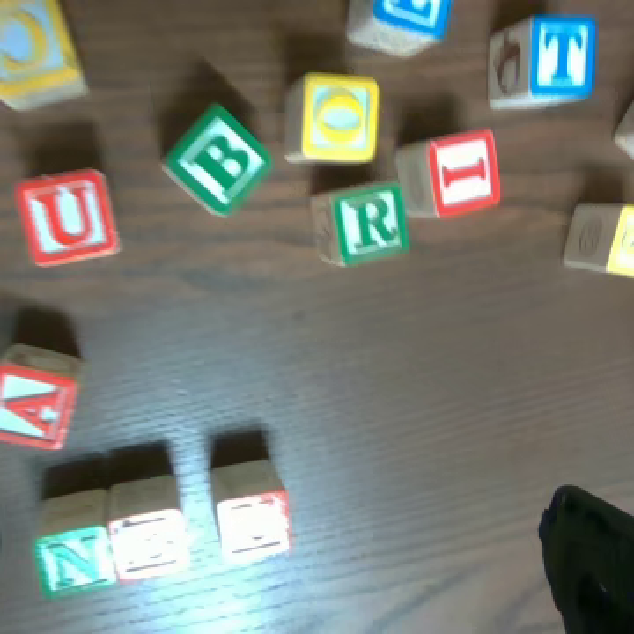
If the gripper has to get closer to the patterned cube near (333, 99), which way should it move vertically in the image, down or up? Up
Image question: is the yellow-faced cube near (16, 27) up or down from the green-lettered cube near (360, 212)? Up
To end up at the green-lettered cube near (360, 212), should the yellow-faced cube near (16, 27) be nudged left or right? Right
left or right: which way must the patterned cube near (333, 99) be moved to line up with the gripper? Left
